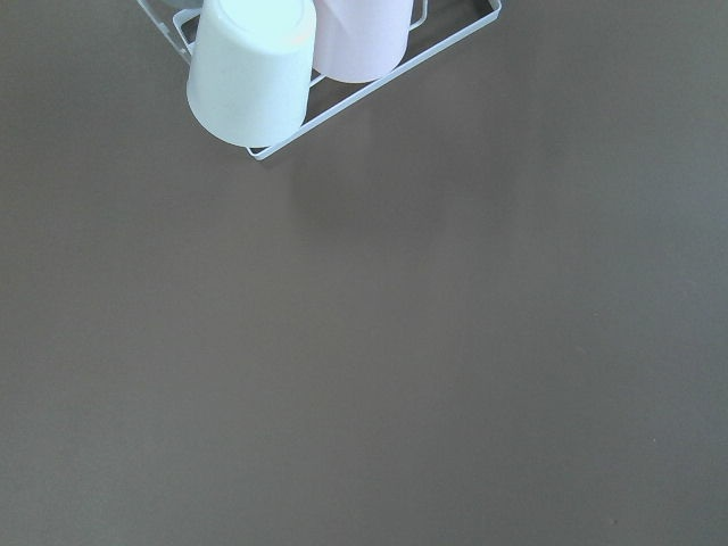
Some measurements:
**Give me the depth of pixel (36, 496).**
about 42.7 centimeters

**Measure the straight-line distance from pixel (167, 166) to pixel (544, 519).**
about 40.9 centimeters

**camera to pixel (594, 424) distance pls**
about 41.4 centimeters

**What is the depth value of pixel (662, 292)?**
about 41.4 centimeters

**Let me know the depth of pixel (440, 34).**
about 41.9 centimeters

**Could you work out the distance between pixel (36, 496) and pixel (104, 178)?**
about 26.4 centimeters

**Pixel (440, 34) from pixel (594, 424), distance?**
about 33.0 centimeters

